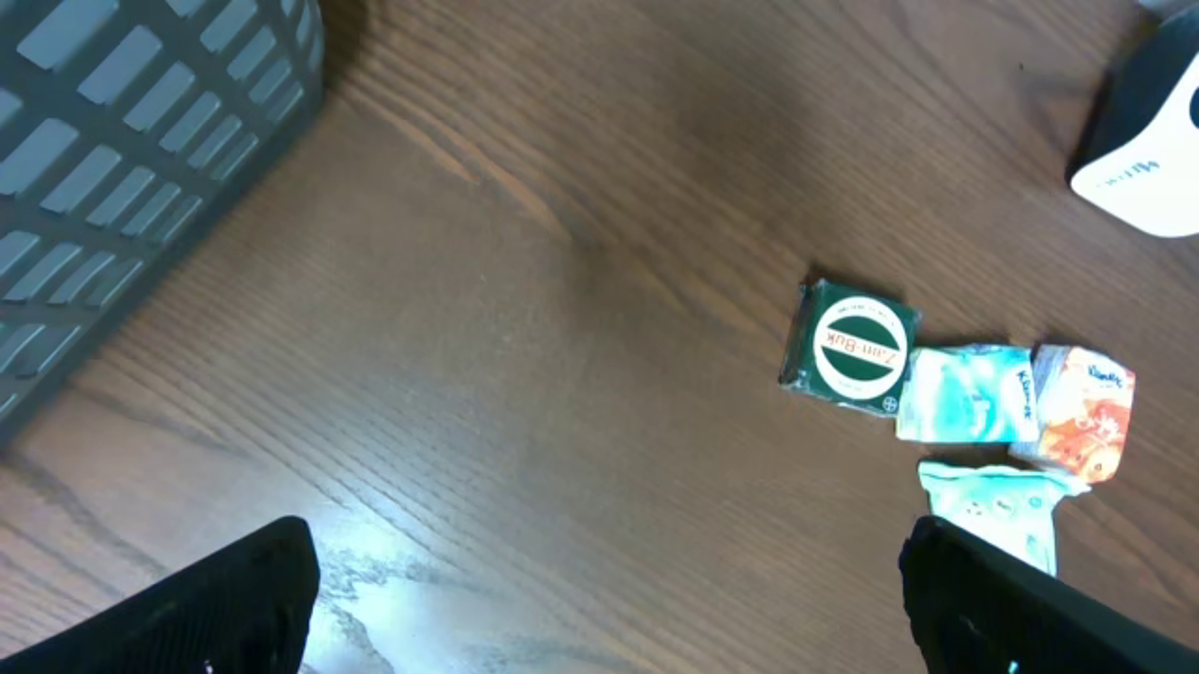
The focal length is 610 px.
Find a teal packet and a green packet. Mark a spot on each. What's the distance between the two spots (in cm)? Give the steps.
Teal packet: at (967, 403), depth: about 33.2 cm
Green packet: at (851, 337), depth: about 33.0 cm
Offset across the image: about 7.5 cm
Depth offset = 33.2 - 33.0 = 0.2 cm
Total distance = sqrt(offset across the image^2 + depth offset^2) = sqrt(7.5^2 + 0.2^2) = 7.5 cm
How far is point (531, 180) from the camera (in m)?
0.338
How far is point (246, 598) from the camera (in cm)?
7.8
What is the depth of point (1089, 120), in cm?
39.7
